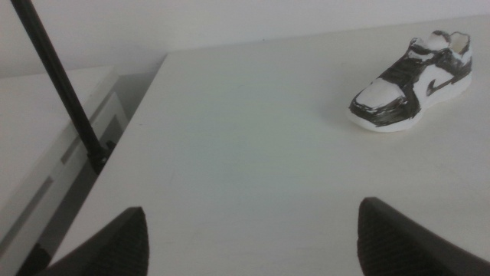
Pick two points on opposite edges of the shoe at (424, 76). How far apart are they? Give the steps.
Actual span ~ 15.1 cm
Endpoints: (372, 130), (467, 34)
Span in pixels = sqrt((467 - 372)**2 + (130 - 34)**2) = 135 px
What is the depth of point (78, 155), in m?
0.479
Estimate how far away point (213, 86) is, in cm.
51.4
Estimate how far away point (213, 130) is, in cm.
41.9
